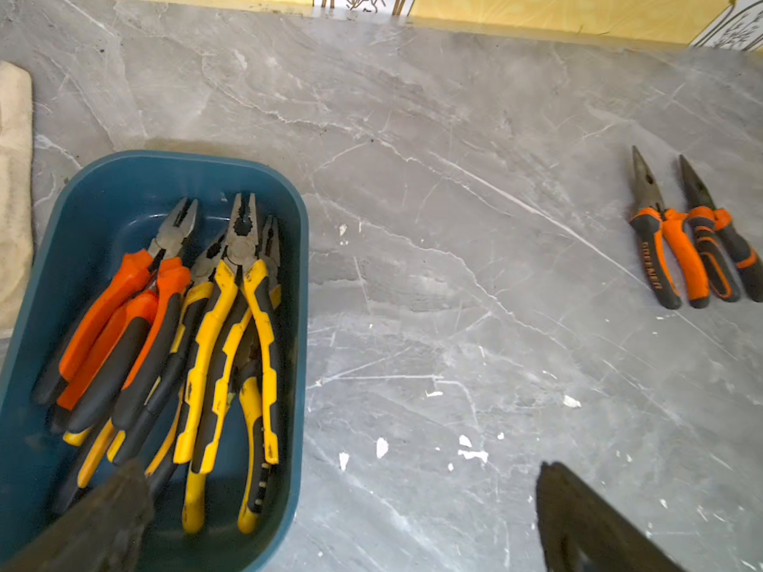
Which way should I jog the tool to line it up with the top yellow pliers near [212, 339], left or right? -> Left
How much farther forward along the gripper's pointing direction is the top yellow pliers near [212, 339] than the fingertips in mm? -> 150 millimeters
